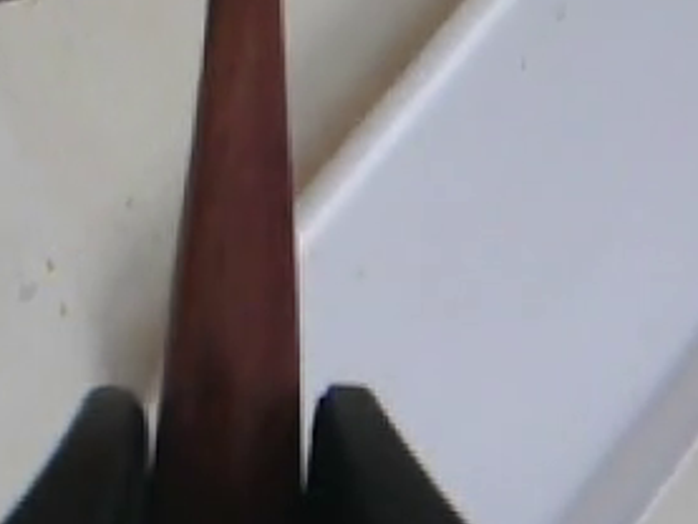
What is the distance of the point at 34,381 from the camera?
274 millimetres

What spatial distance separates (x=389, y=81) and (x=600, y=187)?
9.3cm

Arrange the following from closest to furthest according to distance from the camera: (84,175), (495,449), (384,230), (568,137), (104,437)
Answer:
(104,437)
(84,175)
(384,230)
(568,137)
(495,449)

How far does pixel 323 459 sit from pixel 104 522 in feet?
0.066

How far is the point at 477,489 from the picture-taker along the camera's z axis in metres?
0.383

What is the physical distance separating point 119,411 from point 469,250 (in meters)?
0.244

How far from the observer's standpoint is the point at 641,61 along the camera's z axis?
36.6 cm

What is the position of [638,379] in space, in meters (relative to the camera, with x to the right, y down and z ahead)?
(0.092, 0.037, 0.417)

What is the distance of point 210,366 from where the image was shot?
104 mm

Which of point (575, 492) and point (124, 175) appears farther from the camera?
point (575, 492)

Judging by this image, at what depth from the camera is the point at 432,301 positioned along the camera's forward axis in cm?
34.4

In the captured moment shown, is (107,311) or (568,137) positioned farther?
(568,137)

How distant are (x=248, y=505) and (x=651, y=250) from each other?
1.029ft

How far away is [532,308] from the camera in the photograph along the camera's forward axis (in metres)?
0.372

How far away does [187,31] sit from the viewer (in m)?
0.267

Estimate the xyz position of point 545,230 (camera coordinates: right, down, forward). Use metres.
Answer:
(0.056, -0.009, 0.363)

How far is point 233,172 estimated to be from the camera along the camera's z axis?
4.15 inches

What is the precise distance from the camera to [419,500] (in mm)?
97

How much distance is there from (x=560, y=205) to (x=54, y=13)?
172 millimetres

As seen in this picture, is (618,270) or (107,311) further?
(618,270)

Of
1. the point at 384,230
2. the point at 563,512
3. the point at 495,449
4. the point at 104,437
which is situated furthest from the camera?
the point at 563,512

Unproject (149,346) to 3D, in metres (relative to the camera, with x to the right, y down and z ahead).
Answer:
(-0.047, 0.020, 0.290)

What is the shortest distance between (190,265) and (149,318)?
0.610 feet
